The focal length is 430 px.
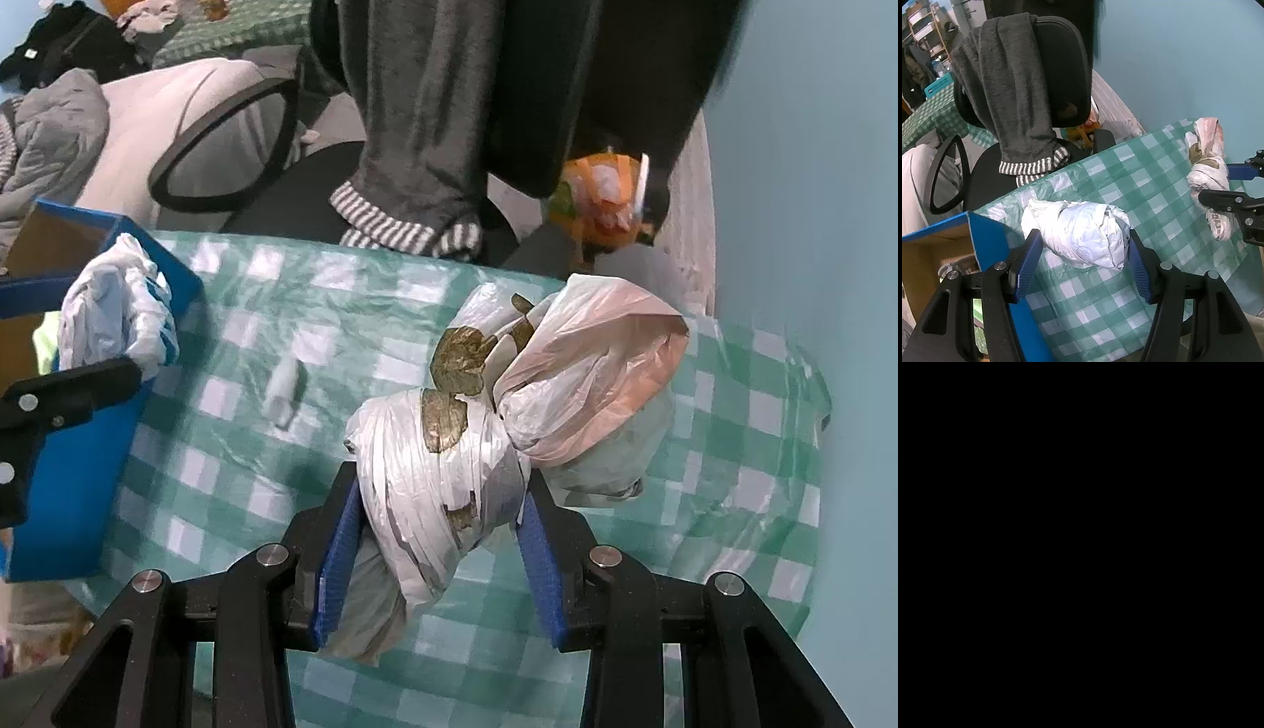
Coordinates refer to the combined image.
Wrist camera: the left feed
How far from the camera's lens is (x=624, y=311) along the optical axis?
0.104 m

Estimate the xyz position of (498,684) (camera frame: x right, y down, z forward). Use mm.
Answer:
(34, 210, 223)

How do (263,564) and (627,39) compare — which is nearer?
(263,564)

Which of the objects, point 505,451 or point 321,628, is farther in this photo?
point 505,451

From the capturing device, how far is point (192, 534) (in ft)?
0.885

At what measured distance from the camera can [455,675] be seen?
228mm

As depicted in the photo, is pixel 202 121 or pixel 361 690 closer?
pixel 361 690

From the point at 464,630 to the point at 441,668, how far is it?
0.033 m

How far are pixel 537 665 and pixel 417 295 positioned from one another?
272 millimetres

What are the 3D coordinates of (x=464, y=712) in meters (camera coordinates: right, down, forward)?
(0.012, 0.233, 0.218)

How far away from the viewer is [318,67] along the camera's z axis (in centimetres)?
124.2

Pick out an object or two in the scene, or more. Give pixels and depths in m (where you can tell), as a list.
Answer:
- small white scrap (284, 398): 0.283 m
- blue wall (875, 196)
- blue cardboard box (81, 475): 0.241 m

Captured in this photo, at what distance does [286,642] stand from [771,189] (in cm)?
63.6

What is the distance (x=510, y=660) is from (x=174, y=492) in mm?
279

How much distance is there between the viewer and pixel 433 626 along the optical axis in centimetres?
24.0

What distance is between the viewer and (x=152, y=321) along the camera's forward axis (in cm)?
12.9

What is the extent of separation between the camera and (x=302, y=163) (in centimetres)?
65.8

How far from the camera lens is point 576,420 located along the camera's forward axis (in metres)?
0.103
